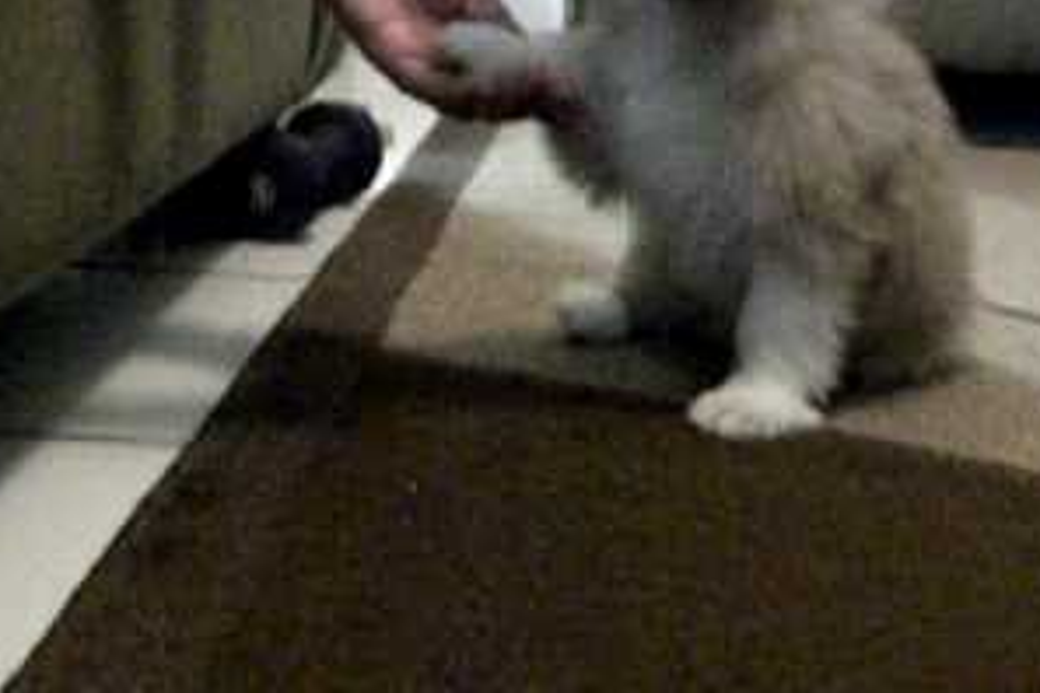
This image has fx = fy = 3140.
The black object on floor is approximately 0.08 metres in width.
